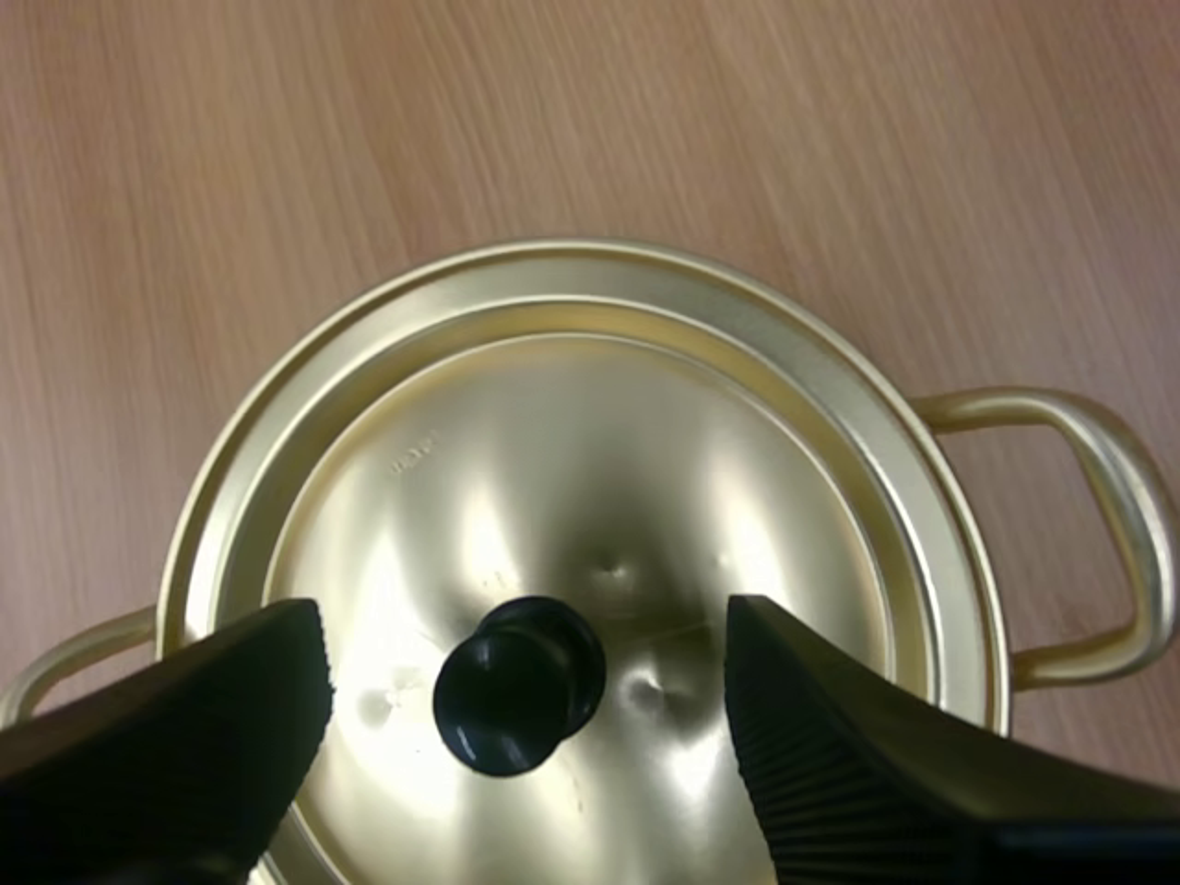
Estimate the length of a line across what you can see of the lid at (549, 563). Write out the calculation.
Physical size ~ 16.3 cm
Edges: (170, 563), (985, 563)
Size in pixels = 985 - 170 = 815 px
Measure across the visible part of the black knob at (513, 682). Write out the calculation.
Physical size ~ 2.3 cm
Edges: (469, 638), (568, 737)
Size in pixels = sqrt((568 - 469)**2 + (737 - 638)**2) = 140 px
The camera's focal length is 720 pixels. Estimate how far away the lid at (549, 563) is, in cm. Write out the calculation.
Depth = focal length * physical size / size in pixels = 720 * 16.3 / 815 = 14.4 cm
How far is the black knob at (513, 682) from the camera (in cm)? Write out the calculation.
Depth = focal length * physical size / size in pixels = 720 * 2.3 / 140 = 11.8 cm
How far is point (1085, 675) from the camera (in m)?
0.121
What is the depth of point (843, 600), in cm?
14.4
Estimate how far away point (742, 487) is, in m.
0.148
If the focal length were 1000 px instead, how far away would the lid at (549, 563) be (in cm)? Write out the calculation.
Depth = focal length * physical size / size in pixels = 1000 * 16.3 / 815 = 20.0 cm
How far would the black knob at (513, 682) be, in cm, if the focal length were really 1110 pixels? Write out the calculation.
Depth = focal length * physical size / size in pixels = 1110 * 2.3 / 140 = 18.2 cm
